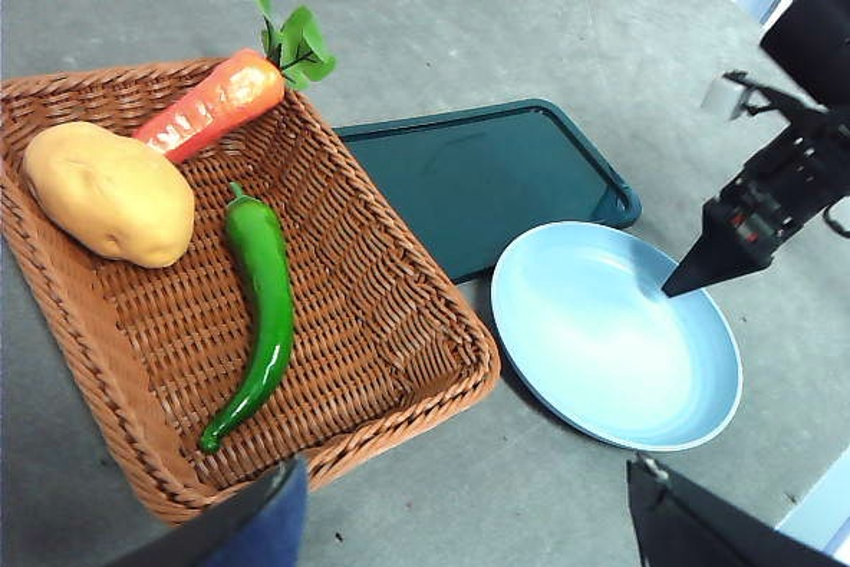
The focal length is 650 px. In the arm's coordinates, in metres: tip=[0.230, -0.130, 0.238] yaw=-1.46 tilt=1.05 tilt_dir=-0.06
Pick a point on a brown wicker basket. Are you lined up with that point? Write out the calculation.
Brown wicker basket: pixel (389, 346)
Going straight down, the gripper lands: below the image
Error right in the image ≈ 0.007 m
Error up in the image ≈ 0.192 m
Image right, in the arm's axes = (cos(yaw), sin(yaw)) = (cos(-1.46), sin(-1.46)) = (0.111, -0.994)
Image up, in the arm's axes = (-sin(yaw), cos(yaw)) = (0.994, 0.111)
Move = error right × image right + error up × image up = 0.007 × (0.111, -0.994) + 0.192 × (0.994, 0.111) = (0.192, 0.014) m
New position = tip + move = (0.230, -0.130) + (0.192, 0.014) = (0.422, -0.116) m
Distance to move = √(0.192² + 0.014²) = 0.193 m
Lined up (within 0.02 m)? 0.193 ≥ 0.02, so no
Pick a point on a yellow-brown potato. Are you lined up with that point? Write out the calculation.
Yellow-brown potato: pixel (108, 194)
Going straight down, the gripper lands: below the image
Error right in the image ≈ -0.153 m
Error up in the image ≈ 0.214 m
Image right, in the arm's axes = (cos(yaw), sin(yaw)) = (cos(-1.46), sin(-1.46)) = (0.111, -0.994)
Image up, in the arm's axes = (-sin(yaw), cos(yaw)) = (0.994, 0.111)
Move = error right × image right + error up × image up = -0.153 × (0.111, -0.994) + 0.214 × (0.994, 0.111) = (0.196, 0.176) m
New position = tip + move = (0.230, -0.130) + (0.196, 0.176) = (0.426, 0.046) m
Distance to move = √(0.196² + 0.176²) = 0.263 m
Lined up (within 0.02 m)? 0.263 ≥ 0.02, so no
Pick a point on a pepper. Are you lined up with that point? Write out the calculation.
Pepper: pixel (260, 307)
Going straight down, the gripper lands: below the image
Error right in the image ≈ -0.071 m
Error up in the image ≈ 0.188 m
Image right, in the arm's axes = (cos(yaw), sin(yaw)) = (cos(-1.46), sin(-1.46)) = (0.111, -0.994)
Image up, in the arm's axes = (-sin(yaw), cos(yaw)) = (0.994, 0.111)
Move = error right × image right + error up × image up = -0.071 × (0.111, -0.994) + 0.188 × (0.994, 0.111) = (0.179, 0.091) m
New position = tip + move = (0.230, -0.130) + (0.179, 0.091) = (0.409, -0.039) m
Distance to move = √(0.179² + 0.091²) = 0.201 m
Lined up (within 0.02 m)? 0.201 ≥ 0.02, so no
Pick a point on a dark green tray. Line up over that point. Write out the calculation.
Dark green tray: pixel (481, 178)
Going straight down, the gripper lands: below the image
Error right in the image ≈ 0.072 m
Error up in the image ≈ 0.386 m
Image right, in the arm's axes = (cos(yaw), sin(yaw)) = (cos(-1.46), sin(-1.46)) = (0.111, -0.994)
Image up, in the arm's axes = (-sin(yaw), cos(yaw)) = (0.994, 0.111)
Move = error right × image right + error up × image up = 0.072 × (0.111, -0.994) + 0.386 × (0.994, 0.111) = (0.392, -0.029) m
New position = tip + move = (0.230, -0.130) + (0.392, -0.029) = (0.622, -0.159) m
Distance to move = √(0.392² + (-0.029)²) = 0.393 m
Already lined up (within 0.02 m)? 0.393 ≥ 0.02, so no
